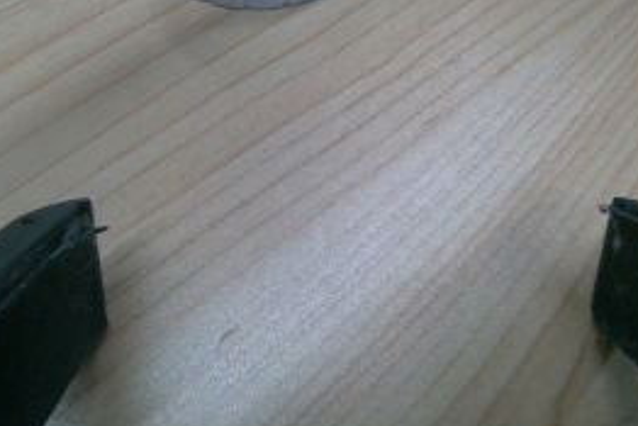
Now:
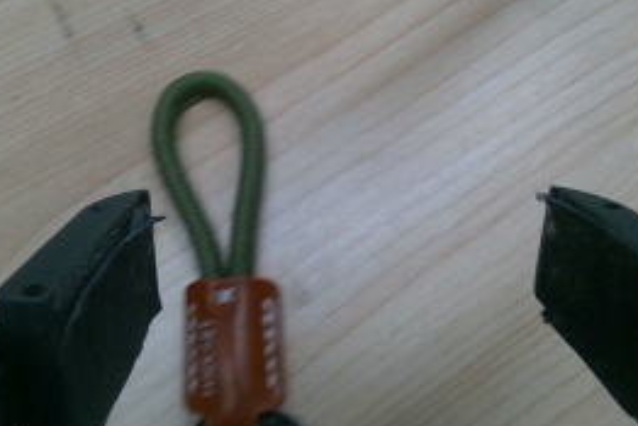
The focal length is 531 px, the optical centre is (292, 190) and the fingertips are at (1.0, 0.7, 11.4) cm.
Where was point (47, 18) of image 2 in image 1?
out of view
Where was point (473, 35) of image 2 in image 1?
[105, 100]
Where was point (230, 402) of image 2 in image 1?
out of view
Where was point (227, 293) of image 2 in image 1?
out of view
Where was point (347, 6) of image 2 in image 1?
out of view
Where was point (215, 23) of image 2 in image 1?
out of view
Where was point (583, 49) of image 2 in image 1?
[258, 106]
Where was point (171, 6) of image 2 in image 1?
out of view
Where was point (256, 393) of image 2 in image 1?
out of view
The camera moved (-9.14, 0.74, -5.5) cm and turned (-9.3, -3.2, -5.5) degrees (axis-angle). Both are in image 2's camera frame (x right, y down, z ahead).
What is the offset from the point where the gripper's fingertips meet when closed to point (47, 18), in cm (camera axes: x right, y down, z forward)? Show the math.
In image 1: out of view, so can't triangulate
Estimated depth ≈ 17.5 cm
Right of the camera = (x - centre x) * depth / focal length = (47 - 292) * 17.5 / 531 = -8.1 cm
Down from the camera = (y - centre y) * depth / focal length = (18 - 190) * 17.5 / 531 = -5.7 cm
Offset = (right, down, depth) - fingertips = (-8.1, -5.7, 17.5) - (1.0, 0.7, 11.4) = (-9.1, -6.4, 6.1) cm
Between the fingers? no
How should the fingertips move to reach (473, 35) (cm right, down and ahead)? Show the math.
In image 1: (105, 100)
Lens distortion: small
Without the rotation = (105, 100) rotated by (9.3, 3.2, 5.5) degrees = (144, -6)
Disparity in x = 144 - 473 = -329 px
Pixels from centre = 144 - 292 = -148 px
Depth = (focal length * move right - pixels from centre * move ahead) / disparity = (531 * (-9.14) - (-148) * (-5.5)) / (-329) = (-4853.34 - 814) / (-329) = -5667.34 / (-329) = 17.2 cm
Right of the camera = (x - centre x) * depth / focal length = (473 - 292) * 17.2 / 531 = 5.9 cm
Down from the camera = (y - centre y) * depth / focal length = (35 - 190) * 17.2 / 531 = -5.0 cm
Offset = (right, down, depth) - fingertips = (5.9, -5.0, 17.2) - (1.0, 0.7, 11.4) = (4.9, -5.7, 5.8) cm
Between the fingers? no
